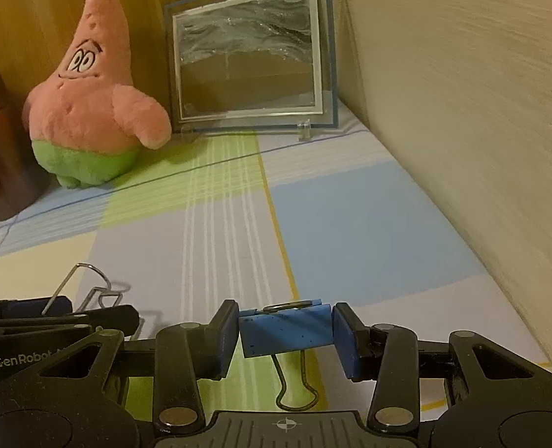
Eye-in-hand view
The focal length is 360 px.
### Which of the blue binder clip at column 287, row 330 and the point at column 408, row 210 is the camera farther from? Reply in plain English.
Checking the blue binder clip at column 287, row 330 against the point at column 408, row 210, the farther from the camera turns out to be the point at column 408, row 210.

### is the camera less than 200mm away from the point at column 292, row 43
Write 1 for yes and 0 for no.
0

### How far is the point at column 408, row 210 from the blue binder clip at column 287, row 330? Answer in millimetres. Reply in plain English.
The point at column 408, row 210 and the blue binder clip at column 287, row 330 are 170mm apart.

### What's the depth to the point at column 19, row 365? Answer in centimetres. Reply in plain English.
The point at column 19, row 365 appears at a camera distance of 11.4cm.

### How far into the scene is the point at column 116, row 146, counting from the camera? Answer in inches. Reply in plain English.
Along the camera's viewing axis, the point at column 116, row 146 is 14.9in out.

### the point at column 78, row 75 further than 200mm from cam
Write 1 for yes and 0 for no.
1

